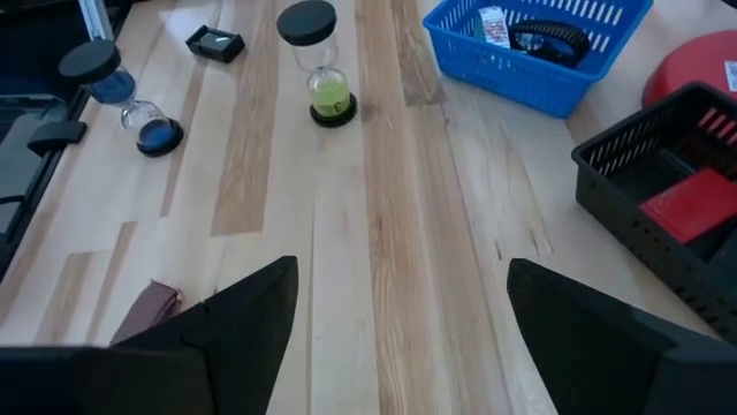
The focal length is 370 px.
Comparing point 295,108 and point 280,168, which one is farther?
point 295,108

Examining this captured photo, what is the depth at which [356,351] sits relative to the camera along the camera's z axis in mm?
249

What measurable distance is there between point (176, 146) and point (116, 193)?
69 mm

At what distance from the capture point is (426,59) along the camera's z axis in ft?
1.267

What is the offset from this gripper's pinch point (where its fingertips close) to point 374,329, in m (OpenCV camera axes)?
(-0.007, 0.063, 0.146)

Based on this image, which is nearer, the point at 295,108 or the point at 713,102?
the point at 713,102

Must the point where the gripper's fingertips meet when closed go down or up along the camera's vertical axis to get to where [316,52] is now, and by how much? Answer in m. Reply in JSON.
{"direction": "up", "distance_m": 0.142}

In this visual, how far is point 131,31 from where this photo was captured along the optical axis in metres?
0.499

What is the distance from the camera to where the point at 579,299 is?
0.078 m

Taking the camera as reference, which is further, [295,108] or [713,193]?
[295,108]

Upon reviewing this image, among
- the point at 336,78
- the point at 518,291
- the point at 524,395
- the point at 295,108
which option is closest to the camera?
the point at 518,291

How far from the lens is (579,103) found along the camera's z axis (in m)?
0.329

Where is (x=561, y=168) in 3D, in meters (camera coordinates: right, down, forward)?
(0.154, -0.032, 0.298)

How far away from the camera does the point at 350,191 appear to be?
0.316 metres

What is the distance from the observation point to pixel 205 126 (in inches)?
15.06

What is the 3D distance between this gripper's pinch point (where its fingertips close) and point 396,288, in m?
0.163

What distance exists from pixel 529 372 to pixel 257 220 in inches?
9.00

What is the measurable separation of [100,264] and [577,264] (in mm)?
375

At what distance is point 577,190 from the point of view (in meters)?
0.266

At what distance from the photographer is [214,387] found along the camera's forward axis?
62 millimetres

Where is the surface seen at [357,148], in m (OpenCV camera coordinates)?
(-0.010, -0.055, 0.338)

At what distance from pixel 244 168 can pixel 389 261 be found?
165mm

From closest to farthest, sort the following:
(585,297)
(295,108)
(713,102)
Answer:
(585,297) → (713,102) → (295,108)

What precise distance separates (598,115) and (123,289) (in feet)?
1.376

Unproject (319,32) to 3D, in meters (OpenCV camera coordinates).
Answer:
(-0.037, -0.131, 0.276)

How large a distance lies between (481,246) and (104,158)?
37.7 centimetres

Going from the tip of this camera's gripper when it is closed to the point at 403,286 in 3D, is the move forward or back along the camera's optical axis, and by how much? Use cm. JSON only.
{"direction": "forward", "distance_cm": 15.8}
